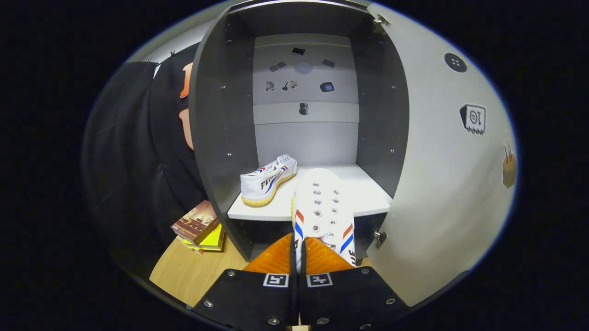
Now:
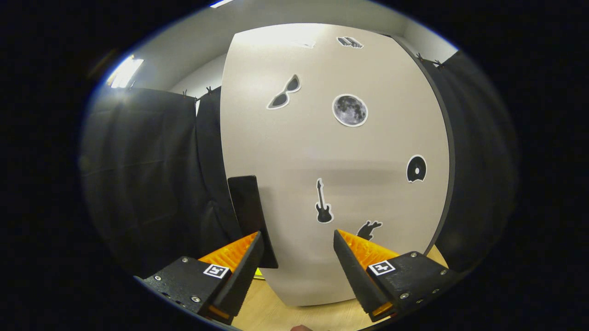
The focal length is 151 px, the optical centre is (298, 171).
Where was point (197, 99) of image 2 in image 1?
[158, 64]
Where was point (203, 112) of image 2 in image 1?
[160, 74]
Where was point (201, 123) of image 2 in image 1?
[157, 84]
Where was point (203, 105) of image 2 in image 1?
[162, 68]
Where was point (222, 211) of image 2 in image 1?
[171, 175]
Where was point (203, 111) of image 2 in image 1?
[160, 73]
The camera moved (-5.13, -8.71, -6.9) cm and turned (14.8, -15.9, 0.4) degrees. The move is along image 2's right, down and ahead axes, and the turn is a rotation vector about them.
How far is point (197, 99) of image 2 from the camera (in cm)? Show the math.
Match in image 1: (158, 64)
Lens distortion: too large to triangulate
Depth by eye ≈ 98.2 cm
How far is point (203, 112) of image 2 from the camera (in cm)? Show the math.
Match in image 1: (160, 74)
Lens distortion: too large to triangulate
Depth by eye ≈ 96.5 cm
